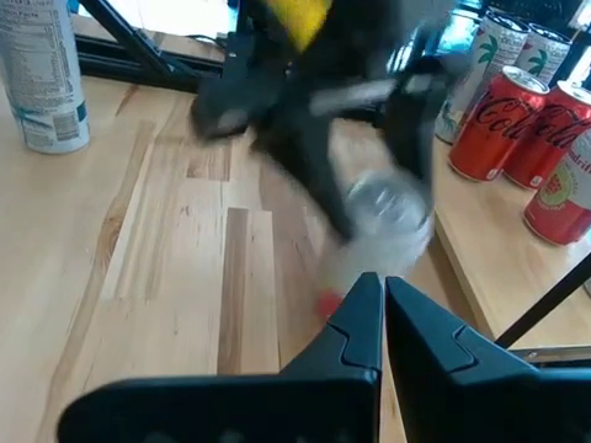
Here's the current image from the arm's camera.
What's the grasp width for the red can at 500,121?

6.0 centimeters

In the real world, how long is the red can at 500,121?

12.5 centimeters

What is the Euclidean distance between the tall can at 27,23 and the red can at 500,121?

42.4 centimeters

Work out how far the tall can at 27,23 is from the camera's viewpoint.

30.6 centimeters

